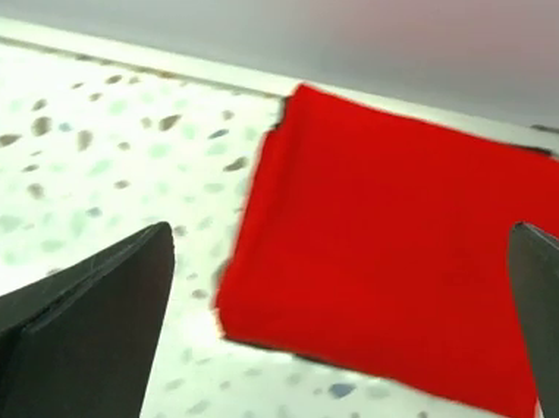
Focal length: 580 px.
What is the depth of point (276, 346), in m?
0.443
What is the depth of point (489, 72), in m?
0.481
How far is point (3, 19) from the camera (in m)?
0.539
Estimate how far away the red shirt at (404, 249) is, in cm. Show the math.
Physical size: about 21.9 cm
Edges: (369, 375), (440, 125)
Size in pixels = sqrt((440 - 369)^2 + (375 - 125)^2) = 260 px
Depth = focal length * physical size / size in pixels = 580 * 21.9 / 260 = 48.9 cm
